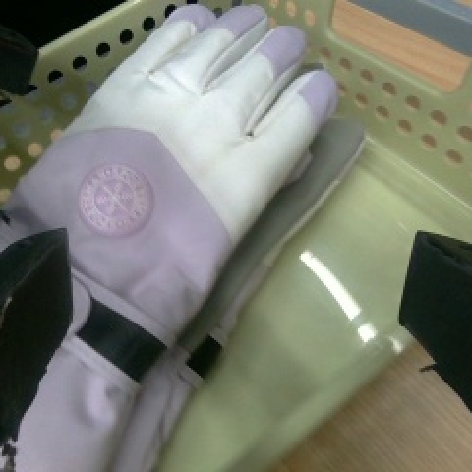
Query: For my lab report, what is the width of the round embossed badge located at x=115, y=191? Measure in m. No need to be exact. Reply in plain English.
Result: The real-world width of the round embossed badge located at x=115, y=191 is close to 0.03 m.
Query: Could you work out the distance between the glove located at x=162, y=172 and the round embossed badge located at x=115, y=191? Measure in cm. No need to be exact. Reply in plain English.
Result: The 3D distance between the glove located at x=162, y=172 and the round embossed badge located at x=115, y=191 comes to 2 cm.
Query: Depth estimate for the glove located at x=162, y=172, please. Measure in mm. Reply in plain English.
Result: The depth of the glove located at x=162, y=172 is 178 mm.
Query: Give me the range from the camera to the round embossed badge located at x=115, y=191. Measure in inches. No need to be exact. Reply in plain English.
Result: The distance between the lens and the round embossed badge located at x=115, y=191 is 7 in.
